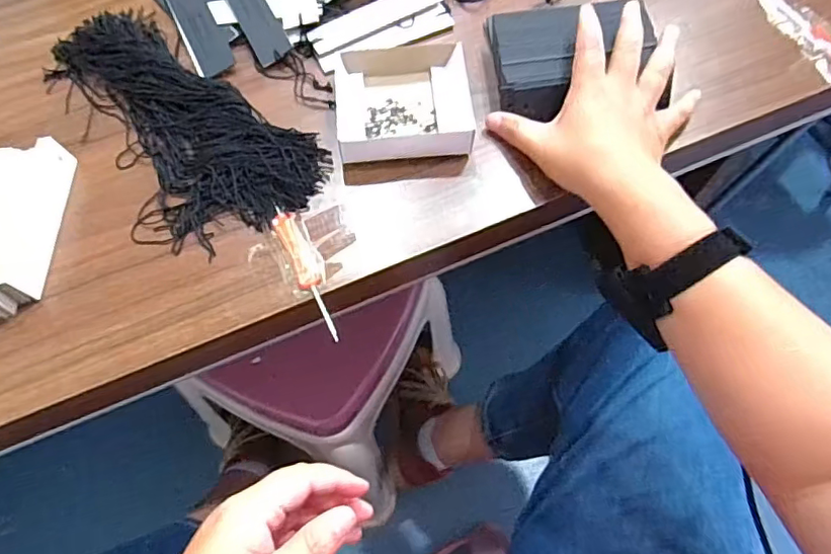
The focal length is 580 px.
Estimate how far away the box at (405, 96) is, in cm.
47.6
